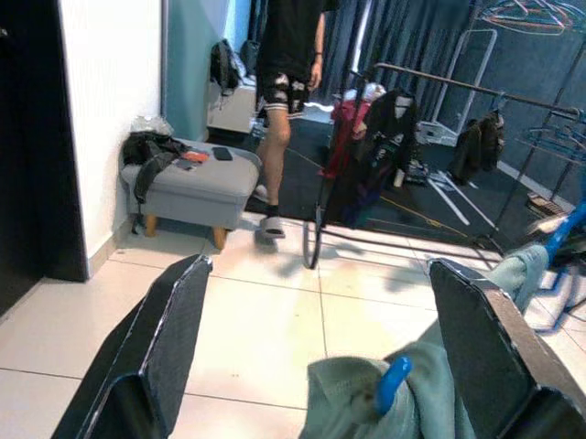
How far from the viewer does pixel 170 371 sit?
0.259 feet

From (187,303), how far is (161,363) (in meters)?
0.019

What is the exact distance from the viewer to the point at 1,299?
1.062 metres

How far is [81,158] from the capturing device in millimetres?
1173

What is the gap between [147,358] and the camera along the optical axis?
0.070 meters

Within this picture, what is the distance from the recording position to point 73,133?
1106mm

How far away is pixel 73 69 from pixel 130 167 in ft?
1.427

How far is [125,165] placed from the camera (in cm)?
144.9

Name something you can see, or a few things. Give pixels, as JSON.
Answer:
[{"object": "clothes rack", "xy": [452, 83]}]

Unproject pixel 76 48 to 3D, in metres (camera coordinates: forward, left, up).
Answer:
(1.061, 0.628, 0.485)

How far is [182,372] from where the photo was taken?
8.5cm

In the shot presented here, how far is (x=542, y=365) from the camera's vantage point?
6.8cm

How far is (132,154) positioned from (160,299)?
1.497 metres

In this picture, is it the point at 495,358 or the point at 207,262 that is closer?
the point at 495,358

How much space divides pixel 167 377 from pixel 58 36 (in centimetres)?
119.2

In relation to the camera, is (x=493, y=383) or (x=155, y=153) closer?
(x=493, y=383)

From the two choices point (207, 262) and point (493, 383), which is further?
point (207, 262)

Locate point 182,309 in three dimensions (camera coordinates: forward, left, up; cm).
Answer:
(8.8, 2.7, -2.2)
